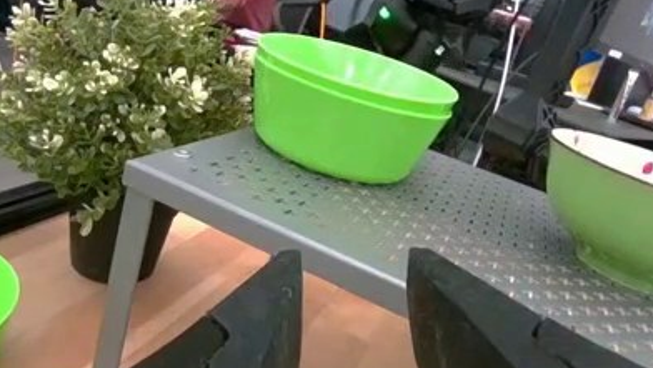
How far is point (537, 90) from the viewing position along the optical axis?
27.28 inches

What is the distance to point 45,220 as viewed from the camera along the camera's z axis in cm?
45.6

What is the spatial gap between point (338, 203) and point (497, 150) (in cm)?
51.2

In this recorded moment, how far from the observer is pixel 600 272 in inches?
10.91

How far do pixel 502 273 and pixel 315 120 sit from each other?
0.363 feet

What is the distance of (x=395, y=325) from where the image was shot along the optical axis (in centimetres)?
46.7

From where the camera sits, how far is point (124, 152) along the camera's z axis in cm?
31.9

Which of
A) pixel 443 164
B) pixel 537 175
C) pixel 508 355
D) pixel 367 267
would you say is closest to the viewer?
pixel 508 355

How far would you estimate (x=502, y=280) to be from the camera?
0.758ft

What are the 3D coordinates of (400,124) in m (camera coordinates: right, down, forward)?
(0.036, -0.030, 0.272)

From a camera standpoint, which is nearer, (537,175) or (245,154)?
(245,154)

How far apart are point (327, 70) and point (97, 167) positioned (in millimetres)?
157

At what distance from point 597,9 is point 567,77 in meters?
0.085

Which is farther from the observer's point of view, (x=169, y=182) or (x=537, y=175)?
(x=537, y=175)

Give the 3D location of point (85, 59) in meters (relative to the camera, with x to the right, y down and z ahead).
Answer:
(-0.144, -0.075, 0.313)

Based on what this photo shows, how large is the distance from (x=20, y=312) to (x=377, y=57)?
289mm

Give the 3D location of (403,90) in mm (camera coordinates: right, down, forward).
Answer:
(48, -58, 338)

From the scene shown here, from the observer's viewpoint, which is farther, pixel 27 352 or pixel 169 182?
pixel 27 352

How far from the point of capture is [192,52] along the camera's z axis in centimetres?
32.9

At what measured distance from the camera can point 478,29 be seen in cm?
56.1

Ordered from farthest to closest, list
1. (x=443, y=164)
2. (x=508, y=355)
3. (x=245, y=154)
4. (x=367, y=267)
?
(x=443, y=164)
(x=245, y=154)
(x=367, y=267)
(x=508, y=355)

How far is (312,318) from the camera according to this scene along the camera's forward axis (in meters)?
0.437

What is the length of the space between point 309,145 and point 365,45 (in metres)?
0.270
